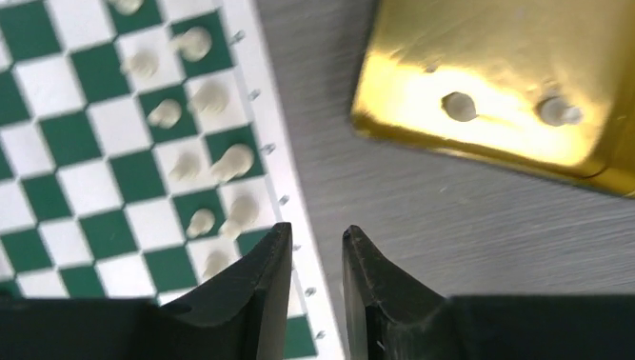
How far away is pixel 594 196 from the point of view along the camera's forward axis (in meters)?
0.270

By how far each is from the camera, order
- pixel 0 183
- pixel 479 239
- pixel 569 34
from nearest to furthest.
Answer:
pixel 569 34 → pixel 479 239 → pixel 0 183

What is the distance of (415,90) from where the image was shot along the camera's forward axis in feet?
0.855

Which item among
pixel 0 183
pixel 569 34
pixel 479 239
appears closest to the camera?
pixel 569 34

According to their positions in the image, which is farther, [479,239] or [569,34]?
[479,239]

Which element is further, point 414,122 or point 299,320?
point 299,320

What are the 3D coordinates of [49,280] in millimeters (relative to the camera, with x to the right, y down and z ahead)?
(-210, 79, 323)

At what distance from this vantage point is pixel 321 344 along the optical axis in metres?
0.317

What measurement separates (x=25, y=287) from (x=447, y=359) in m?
0.384

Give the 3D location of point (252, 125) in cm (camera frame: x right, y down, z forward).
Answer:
(-4.3, -3.7, 27.7)

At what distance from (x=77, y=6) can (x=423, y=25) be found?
0.221 metres

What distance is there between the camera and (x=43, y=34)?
27.4 centimetres

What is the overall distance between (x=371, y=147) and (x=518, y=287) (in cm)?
14.7

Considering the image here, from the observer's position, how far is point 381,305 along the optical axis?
0.243 feet

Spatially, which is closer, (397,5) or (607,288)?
(397,5)

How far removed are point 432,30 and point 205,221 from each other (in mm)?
197

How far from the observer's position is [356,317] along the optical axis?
0.090m

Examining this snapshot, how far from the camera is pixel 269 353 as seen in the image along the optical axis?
3.69 inches

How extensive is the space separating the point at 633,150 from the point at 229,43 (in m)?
0.255

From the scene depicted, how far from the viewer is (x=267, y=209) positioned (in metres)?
0.291

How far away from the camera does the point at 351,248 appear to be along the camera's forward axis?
115 mm

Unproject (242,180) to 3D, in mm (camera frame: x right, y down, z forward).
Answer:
(-52, 0, 287)

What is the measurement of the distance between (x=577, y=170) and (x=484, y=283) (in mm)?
99
